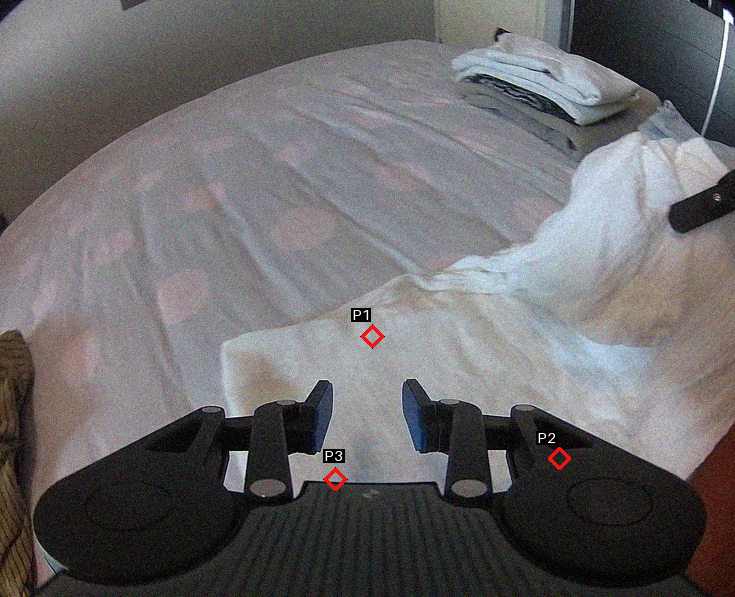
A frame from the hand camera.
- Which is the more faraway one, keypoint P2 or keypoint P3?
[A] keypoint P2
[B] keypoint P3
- B
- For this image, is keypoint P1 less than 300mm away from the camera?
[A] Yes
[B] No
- A
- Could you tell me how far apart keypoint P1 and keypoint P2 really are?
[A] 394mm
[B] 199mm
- B
